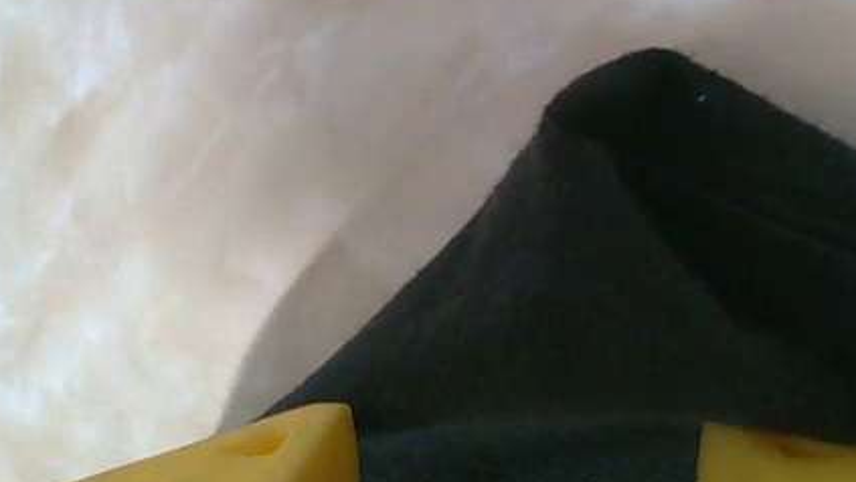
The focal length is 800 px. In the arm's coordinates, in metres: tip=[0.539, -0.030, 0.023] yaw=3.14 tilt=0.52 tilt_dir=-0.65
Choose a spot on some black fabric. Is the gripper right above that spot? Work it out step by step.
Black fabric: pixel (687, 260)
Spot straight below the gripper: (548, 430)
Offset right in the picture ≈ 0.015 m
Offset up in the picture ≈ 0.022 m
Picture right, in the arm's axes = (cos(yaw), sin(yaw)) = (cos(3.14), sin(3.14)) = (-1.000, 0.002)
Picture up, in the arm's axes = (-sin(yaw), cos(yaw)) = (-0.002, -1.000)
Move = offset right × picture right + offset up × picture up = 0.015 × (-1.000, 0.002) + 0.022 × (-0.002, -1.000) = (-0.015, -0.022) m
Goal = tip + move = (0.539, -0.030) + (-0.015, -0.022) = (0.524, -0.052) m
Length of the move = √((-0.015)² + (-0.022)²) = 0.027 m
Lined up (within 0.02 m)? 0.027 ≥ 0.02, so no
